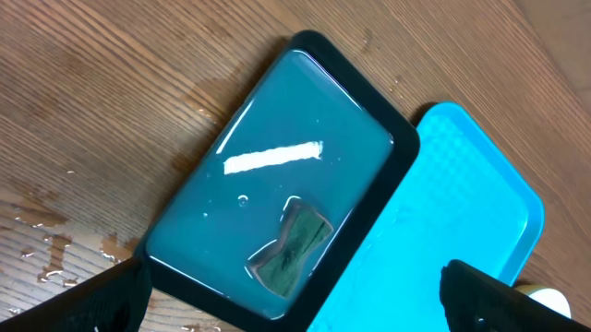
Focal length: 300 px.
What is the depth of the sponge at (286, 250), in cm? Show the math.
Actual size ~ 9.4 cm
Edge pixels: (264, 285), (315, 208)
Size in pixels = sqrt((315 - 264)**2 + (285 - 208)**2) = 92 px
Distance = focal length * actual size / size in pixels = 300 * 9.4 / 92 = 30.7 cm
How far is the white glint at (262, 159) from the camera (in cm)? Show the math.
Actual size ~ 10.6 cm
Edge pixels: (223, 166), (321, 149)
Size in pixels = sqrt((321 - 223)**2 + (166 - 149)**2) = 99 px
Distance = focal length * actual size / size in pixels = 300 * 10.6 / 99 = 32.1 cm
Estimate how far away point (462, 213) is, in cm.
41.8
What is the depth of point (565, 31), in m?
0.42
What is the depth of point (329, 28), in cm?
32.4
